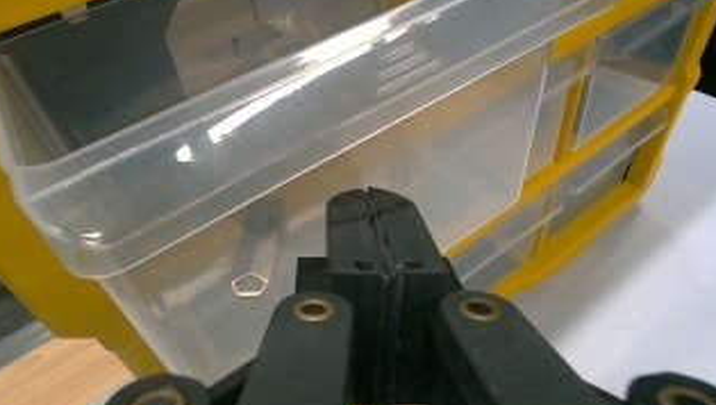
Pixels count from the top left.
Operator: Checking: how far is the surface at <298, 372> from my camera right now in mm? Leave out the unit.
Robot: 61
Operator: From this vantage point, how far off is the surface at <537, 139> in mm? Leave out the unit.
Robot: 284
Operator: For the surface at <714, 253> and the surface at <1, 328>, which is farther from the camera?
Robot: surface at <1, 328>
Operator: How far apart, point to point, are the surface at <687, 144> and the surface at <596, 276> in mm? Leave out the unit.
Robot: 194
